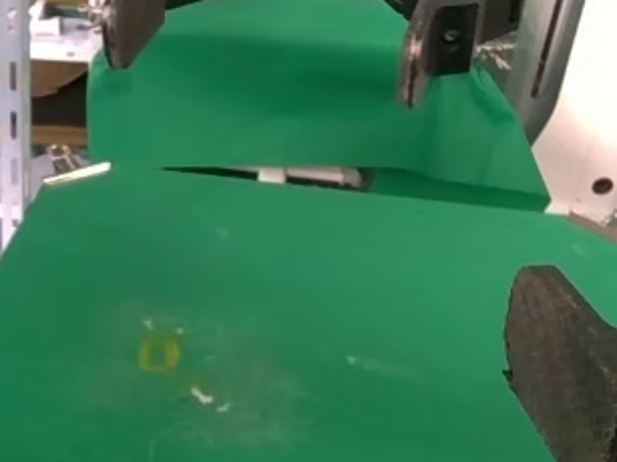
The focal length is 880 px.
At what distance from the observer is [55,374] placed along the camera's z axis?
65.2cm

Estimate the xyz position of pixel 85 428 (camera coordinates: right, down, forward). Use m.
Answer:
(-0.161, 0.143, 0.611)

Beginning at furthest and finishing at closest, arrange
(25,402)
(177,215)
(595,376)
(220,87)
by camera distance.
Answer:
(220,87) → (177,215) → (25,402) → (595,376)

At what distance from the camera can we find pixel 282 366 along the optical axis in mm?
704

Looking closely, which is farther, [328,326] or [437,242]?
[437,242]

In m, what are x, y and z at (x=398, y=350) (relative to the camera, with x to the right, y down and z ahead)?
(0.071, 0.099, 0.743)

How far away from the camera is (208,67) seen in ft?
4.681

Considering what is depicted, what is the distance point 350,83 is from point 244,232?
2.187 feet

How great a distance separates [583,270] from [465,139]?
2.031 ft

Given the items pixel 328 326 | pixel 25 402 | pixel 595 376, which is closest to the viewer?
pixel 595 376

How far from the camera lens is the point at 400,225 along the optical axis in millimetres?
909

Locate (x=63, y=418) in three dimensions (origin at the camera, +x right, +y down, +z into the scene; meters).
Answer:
(-0.179, 0.137, 0.617)

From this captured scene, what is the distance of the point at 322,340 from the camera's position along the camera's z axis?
0.738 m

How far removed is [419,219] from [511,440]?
30.2cm

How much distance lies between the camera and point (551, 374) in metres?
0.143

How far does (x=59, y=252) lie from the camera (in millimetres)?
787

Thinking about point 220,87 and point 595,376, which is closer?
point 595,376

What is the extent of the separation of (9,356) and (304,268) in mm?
288

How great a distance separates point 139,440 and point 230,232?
288 millimetres

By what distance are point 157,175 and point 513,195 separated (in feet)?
2.418

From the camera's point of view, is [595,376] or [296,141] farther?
[296,141]

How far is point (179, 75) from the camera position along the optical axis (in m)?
1.428

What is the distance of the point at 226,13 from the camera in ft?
4.821
